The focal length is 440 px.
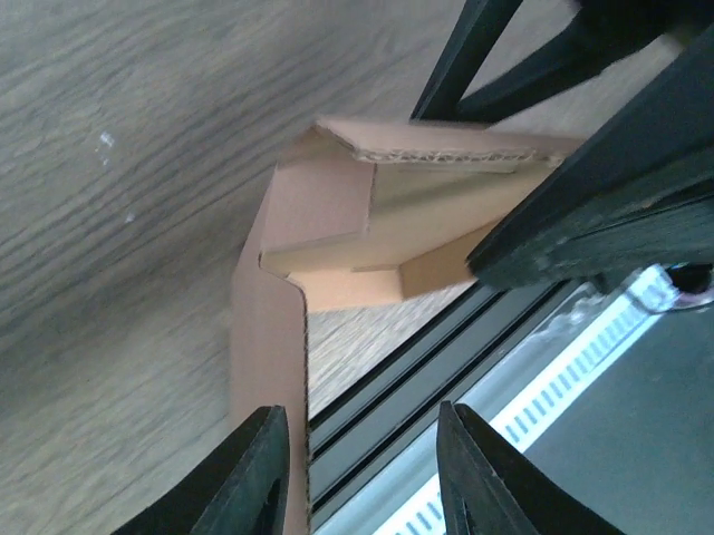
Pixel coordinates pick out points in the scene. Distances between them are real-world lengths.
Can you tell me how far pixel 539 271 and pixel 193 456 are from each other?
11.53 inches

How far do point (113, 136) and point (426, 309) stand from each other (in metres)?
0.28

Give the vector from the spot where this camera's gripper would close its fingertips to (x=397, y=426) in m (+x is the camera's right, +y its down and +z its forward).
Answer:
(0.028, 0.087, 0.247)

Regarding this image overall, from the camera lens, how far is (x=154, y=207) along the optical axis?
0.33 m

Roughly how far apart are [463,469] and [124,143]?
13.56 inches

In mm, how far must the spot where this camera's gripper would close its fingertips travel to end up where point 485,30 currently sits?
114

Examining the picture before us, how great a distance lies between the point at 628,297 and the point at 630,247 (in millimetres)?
356

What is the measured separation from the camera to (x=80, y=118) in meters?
0.32

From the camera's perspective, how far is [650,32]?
13.7 centimetres

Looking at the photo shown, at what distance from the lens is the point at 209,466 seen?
0.218ft

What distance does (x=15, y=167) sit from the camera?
0.31 meters

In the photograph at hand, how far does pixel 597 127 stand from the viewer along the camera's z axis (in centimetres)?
42.2

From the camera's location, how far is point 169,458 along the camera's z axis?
0.31 metres

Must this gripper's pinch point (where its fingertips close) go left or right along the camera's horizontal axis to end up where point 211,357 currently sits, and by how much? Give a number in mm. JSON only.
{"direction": "left", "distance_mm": 111}

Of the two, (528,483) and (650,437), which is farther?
(650,437)

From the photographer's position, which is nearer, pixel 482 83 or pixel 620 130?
pixel 620 130

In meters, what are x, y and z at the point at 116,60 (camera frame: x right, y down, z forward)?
(-0.190, -0.163, 0.335)

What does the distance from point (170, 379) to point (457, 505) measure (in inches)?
10.93

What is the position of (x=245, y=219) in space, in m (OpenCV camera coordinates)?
(-0.090, -0.041, 0.340)

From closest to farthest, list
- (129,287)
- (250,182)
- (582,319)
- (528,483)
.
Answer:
(528,483), (129,287), (250,182), (582,319)

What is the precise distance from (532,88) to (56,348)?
13.04 inches

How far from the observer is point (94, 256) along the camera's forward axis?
0.31m

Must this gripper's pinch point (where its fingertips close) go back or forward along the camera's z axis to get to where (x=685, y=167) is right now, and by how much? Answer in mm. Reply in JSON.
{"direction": "back", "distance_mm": 27}

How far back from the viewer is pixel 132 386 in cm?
30.7

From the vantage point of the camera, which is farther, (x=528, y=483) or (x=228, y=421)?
(x=228, y=421)

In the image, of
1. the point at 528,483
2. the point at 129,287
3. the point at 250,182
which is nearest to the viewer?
the point at 528,483

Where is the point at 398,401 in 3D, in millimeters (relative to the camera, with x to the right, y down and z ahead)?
(29, 103, 345)
